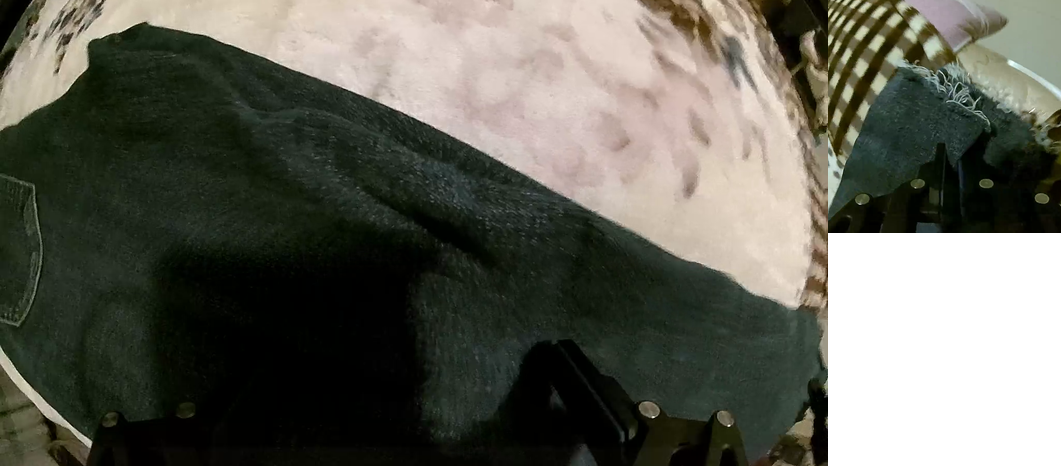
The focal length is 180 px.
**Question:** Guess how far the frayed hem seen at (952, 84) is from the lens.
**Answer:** Around 13.1 centimetres.

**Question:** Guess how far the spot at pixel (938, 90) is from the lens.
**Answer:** Around 13.2 centimetres.

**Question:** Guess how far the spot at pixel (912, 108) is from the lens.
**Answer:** Around 13.7 centimetres.

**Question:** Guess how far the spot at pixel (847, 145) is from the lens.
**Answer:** Around 17.0 centimetres.

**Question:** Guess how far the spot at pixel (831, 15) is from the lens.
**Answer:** Around 21.3 centimetres.

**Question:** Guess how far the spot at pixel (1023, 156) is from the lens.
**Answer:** Around 11.1 centimetres.

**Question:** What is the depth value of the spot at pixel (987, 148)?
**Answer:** Around 11.6 centimetres.

